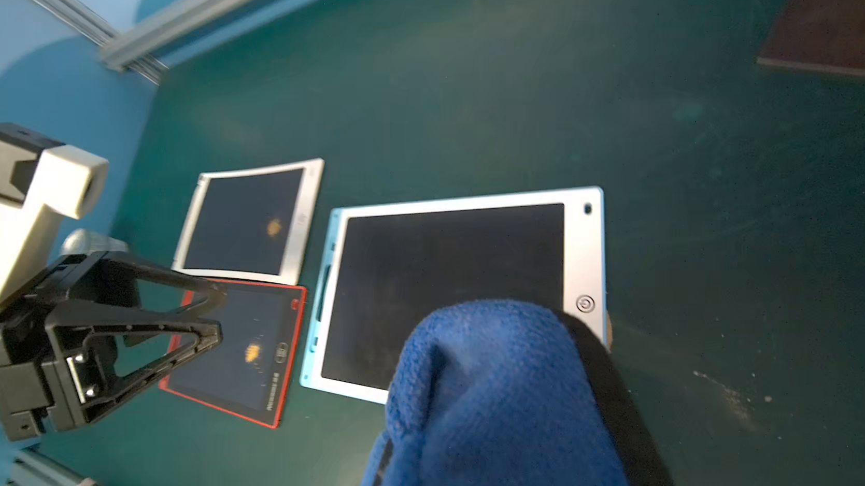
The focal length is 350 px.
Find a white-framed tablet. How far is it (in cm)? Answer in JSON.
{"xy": [522, 245], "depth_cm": 31.0}
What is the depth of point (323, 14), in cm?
54.6
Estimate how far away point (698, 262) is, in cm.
25.1
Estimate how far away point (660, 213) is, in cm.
27.0
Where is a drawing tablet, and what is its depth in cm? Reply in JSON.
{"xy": [238, 379], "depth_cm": 41.4}
